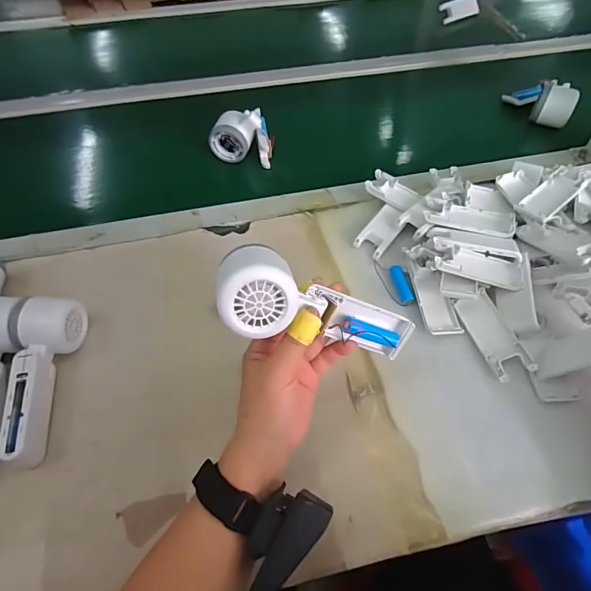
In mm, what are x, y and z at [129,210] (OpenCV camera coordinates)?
(-810, -416, 2011)

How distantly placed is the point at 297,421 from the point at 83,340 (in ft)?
0.883

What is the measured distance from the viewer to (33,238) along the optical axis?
51.7cm

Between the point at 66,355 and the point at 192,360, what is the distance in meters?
0.130

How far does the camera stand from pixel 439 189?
0.546 m

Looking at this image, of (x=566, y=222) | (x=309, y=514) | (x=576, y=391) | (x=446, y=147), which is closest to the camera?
(x=309, y=514)

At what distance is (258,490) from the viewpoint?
0.301 meters

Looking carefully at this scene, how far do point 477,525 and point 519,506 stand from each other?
0.136 feet

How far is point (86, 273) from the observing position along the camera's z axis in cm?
50.4

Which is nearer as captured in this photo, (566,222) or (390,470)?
(390,470)

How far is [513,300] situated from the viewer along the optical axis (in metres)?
0.451

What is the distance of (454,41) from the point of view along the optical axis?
0.935m

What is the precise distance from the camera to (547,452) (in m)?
0.384

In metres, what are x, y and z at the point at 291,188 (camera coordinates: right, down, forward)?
(-0.007, -0.173, 0.662)

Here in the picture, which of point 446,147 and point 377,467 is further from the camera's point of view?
point 446,147

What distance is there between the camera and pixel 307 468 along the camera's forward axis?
1.241ft

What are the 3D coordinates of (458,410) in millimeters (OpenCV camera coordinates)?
(161, 114, 408)

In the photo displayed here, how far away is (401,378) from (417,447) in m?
0.069

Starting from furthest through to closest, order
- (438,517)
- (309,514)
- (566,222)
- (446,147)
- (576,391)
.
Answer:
(446,147)
(566,222)
(576,391)
(438,517)
(309,514)

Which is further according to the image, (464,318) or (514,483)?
(464,318)

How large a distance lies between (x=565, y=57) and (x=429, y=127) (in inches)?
10.00

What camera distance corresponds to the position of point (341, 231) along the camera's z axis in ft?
1.767

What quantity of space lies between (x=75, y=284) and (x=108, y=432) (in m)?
0.197
